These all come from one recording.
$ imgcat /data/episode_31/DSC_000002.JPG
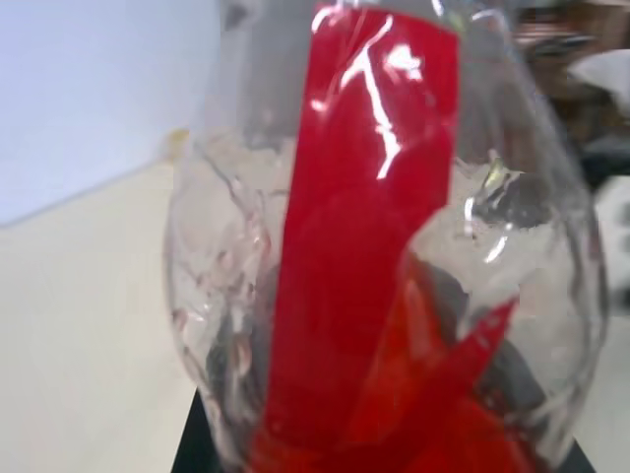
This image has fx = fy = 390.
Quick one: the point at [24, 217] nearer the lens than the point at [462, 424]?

no

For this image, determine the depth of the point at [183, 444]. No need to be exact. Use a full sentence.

Seen from the camera, the point at [183, 444] lies at a depth of 6 centimeters.

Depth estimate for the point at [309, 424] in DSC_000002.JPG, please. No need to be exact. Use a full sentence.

From where the picture was taken, the point at [309, 424] in DSC_000002.JPG is about 7 centimeters away.

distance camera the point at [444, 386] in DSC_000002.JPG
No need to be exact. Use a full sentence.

Looking through the camera, the point at [444, 386] in DSC_000002.JPG is about 7 centimeters away.

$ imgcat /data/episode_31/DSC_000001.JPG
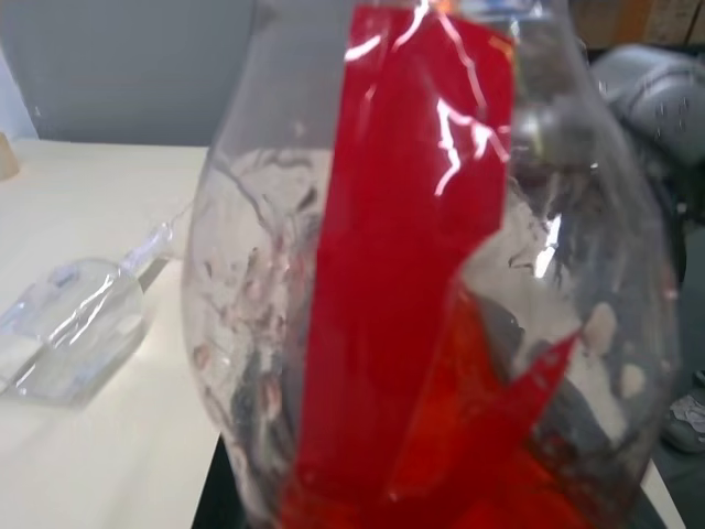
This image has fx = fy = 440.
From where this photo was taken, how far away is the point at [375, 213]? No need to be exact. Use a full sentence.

From the viewpoint of this photo, the point at [375, 213] is 9 centimeters away.

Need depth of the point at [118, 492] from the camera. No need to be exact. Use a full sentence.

Looking through the camera, the point at [118, 492] is about 22 centimeters away.

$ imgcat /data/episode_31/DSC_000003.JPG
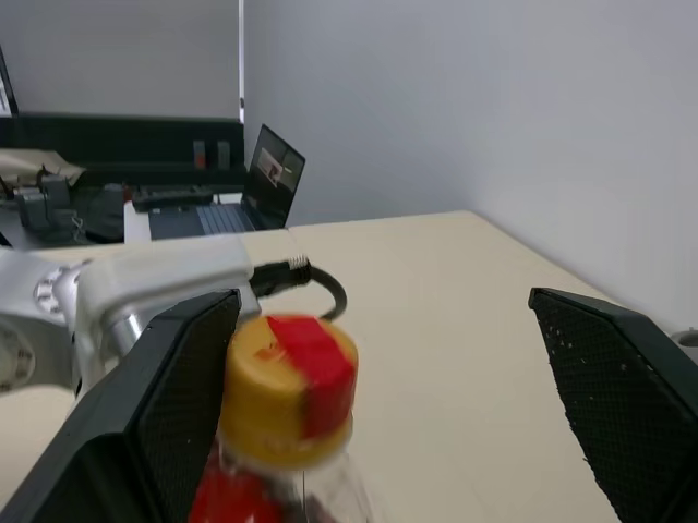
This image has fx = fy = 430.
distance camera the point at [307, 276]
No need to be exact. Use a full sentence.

From the viewpoint of this photo, the point at [307, 276] is 16 centimeters away.

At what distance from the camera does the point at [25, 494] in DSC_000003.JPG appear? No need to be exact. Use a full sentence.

The point at [25, 494] in DSC_000003.JPG is at a depth of 5 centimeters.

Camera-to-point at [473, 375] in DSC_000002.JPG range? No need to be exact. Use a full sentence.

The camera is separated from the point at [473, 375] in DSC_000002.JPG by 8 centimeters.

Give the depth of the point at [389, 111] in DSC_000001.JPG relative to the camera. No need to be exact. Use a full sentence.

As far as I can tell, the point at [389, 111] in DSC_000001.JPG is 10 centimeters from the camera.

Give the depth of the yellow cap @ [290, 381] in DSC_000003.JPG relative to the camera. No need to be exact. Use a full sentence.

The depth of the yellow cap @ [290, 381] in DSC_000003.JPG is 8 centimeters.

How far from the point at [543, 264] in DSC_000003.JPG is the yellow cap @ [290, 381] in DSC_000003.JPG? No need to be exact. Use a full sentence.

The segment joining the yellow cap @ [290, 381] in DSC_000003.JPG and the point at [543, 264] in DSC_000003.JPG has a length of 70 centimeters.

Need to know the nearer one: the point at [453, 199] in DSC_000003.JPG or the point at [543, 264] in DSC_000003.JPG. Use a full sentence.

Of the point at [543, 264] in DSC_000003.JPG and the point at [453, 199] in DSC_000003.JPG, the one nearer the lens is the point at [543, 264] in DSC_000003.JPG.

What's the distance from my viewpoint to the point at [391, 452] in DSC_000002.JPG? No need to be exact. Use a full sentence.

The camera sees the point at [391, 452] in DSC_000002.JPG at a depth of 6 centimeters.

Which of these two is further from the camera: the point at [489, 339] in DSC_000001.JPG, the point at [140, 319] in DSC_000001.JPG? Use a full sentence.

For the point at [489, 339] in DSC_000001.JPG versus the point at [140, 319] in DSC_000001.JPG, the deeper object is the point at [140, 319] in DSC_000001.JPG.

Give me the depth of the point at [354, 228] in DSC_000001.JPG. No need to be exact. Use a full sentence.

Seen from the camera, the point at [354, 228] in DSC_000001.JPG lies at a depth of 9 centimeters.

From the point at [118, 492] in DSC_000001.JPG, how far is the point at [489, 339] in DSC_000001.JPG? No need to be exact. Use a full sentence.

The real-world distance between the point at [118, 492] in DSC_000001.JPG and the point at [489, 339] in DSC_000001.JPG is approximately 22 centimeters.

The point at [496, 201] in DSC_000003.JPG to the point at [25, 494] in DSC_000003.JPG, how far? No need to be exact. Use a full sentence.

The 3D distance between the point at [496, 201] in DSC_000003.JPG and the point at [25, 494] in DSC_000003.JPG comes to 81 centimeters.

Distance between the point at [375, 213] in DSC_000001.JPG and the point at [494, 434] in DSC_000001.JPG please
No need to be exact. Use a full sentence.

The distance of the point at [375, 213] in DSC_000001.JPG from the point at [494, 434] in DSC_000001.JPG is about 5 centimeters.

